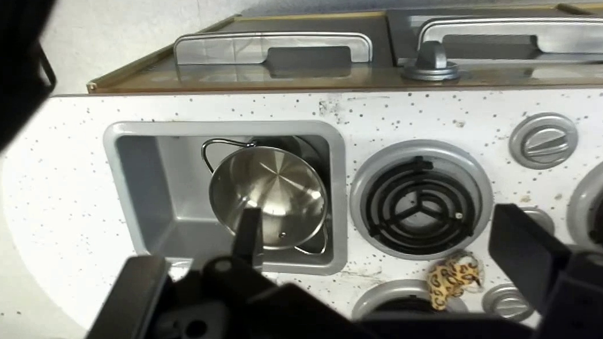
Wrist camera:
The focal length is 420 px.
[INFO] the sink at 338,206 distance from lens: 0.431 meters.
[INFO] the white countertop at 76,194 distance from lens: 0.486 meters.
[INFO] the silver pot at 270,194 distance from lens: 0.450 meters.
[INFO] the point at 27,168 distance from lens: 0.481 meters.
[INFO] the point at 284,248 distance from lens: 0.476 meters.
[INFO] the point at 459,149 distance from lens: 0.373 meters.
